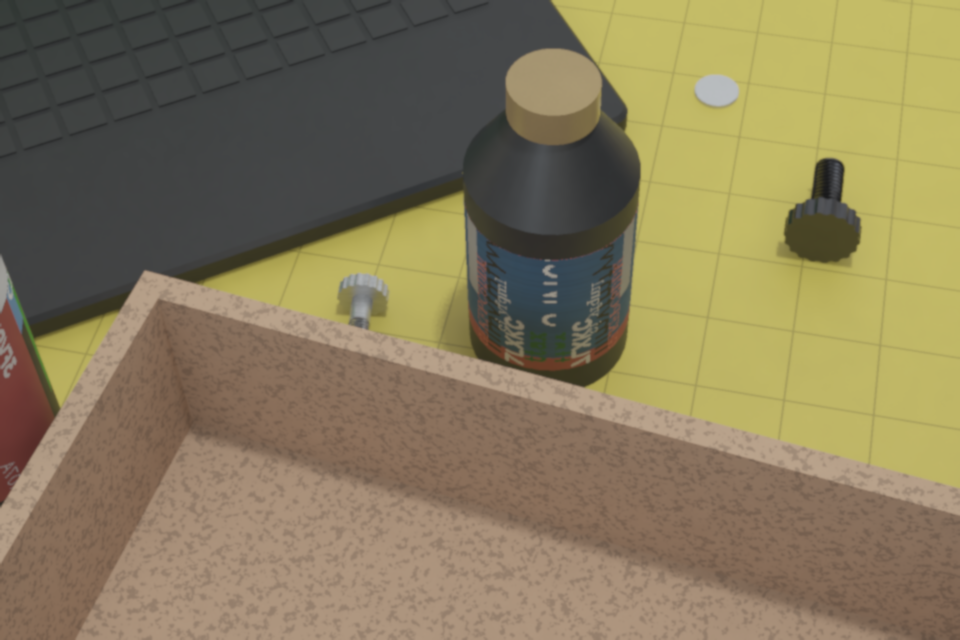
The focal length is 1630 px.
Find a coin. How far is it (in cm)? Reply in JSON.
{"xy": [716, 91], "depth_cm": 68.7}
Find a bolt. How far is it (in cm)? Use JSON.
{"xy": [362, 298], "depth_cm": 60.8}
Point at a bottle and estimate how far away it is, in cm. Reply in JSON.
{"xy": [551, 225], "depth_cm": 52.4}
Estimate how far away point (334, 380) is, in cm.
53.3
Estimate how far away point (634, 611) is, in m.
0.538
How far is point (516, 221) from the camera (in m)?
0.526
